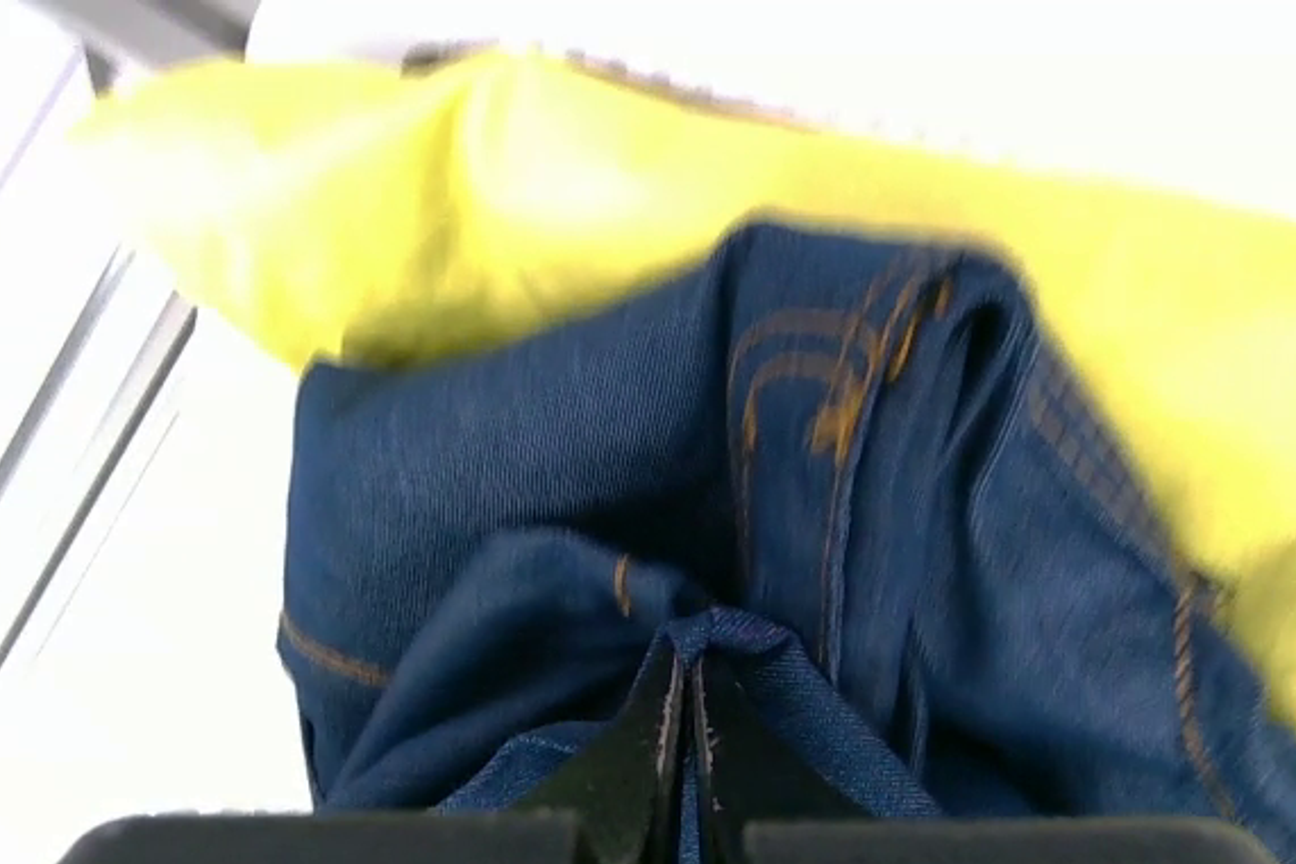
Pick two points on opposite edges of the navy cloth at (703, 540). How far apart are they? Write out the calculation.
Real span: about 18.5 cm
Opposite edges: (293, 460), (1231, 644)
Span in pixels = sqrt((1231 - 293)^2 + (644 - 460)^2) = 956 px
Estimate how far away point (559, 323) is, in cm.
17.4
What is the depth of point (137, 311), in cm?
29.4
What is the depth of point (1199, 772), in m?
0.146
